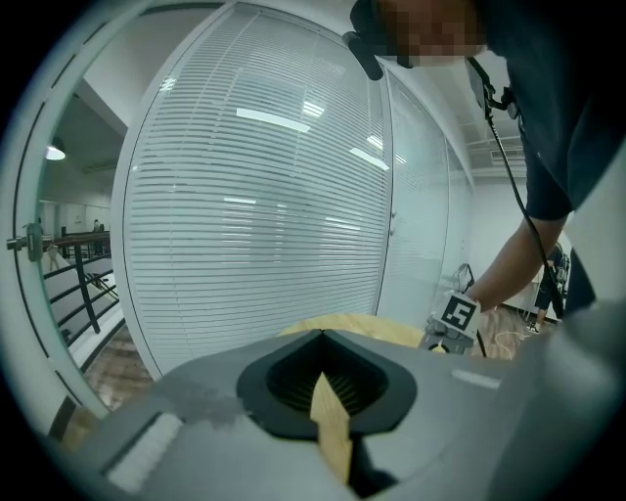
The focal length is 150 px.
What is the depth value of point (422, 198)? 0.913 m
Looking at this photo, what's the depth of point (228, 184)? 0.418 m
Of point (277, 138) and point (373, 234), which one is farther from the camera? point (373, 234)
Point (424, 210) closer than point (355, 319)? no
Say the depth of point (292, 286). 0.570 m
